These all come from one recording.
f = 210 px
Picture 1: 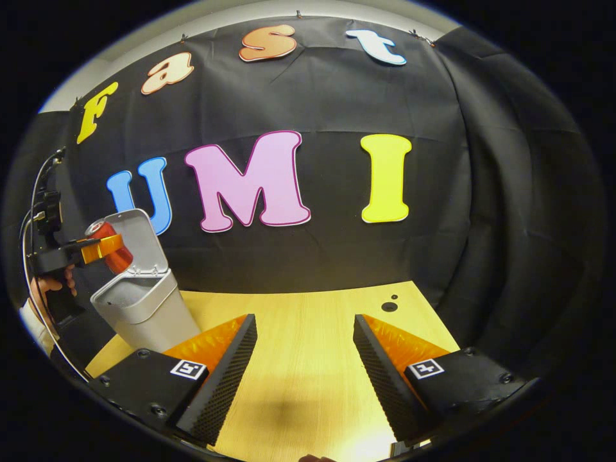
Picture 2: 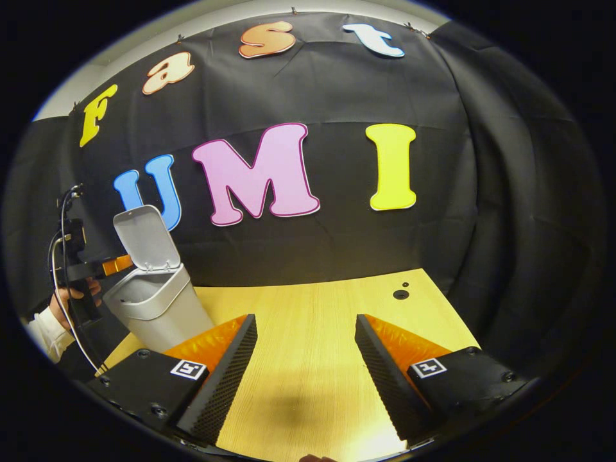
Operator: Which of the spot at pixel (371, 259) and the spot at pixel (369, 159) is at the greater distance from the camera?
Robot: The spot at pixel (371, 259)
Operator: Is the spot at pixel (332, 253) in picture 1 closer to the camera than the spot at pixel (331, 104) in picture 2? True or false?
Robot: False
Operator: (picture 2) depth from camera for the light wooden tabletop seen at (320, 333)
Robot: 0.483 meters
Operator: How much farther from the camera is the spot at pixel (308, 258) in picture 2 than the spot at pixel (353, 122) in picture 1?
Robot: 0.190 meters
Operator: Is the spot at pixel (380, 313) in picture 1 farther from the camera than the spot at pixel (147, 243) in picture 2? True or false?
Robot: True
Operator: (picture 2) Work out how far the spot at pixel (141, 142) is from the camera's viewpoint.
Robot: 0.493 meters
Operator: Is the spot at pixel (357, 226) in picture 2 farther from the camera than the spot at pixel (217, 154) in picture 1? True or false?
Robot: True
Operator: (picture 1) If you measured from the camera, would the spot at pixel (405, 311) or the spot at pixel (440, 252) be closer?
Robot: The spot at pixel (405, 311)
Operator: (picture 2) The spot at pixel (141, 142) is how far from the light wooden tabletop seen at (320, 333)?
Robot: 0.930 meters
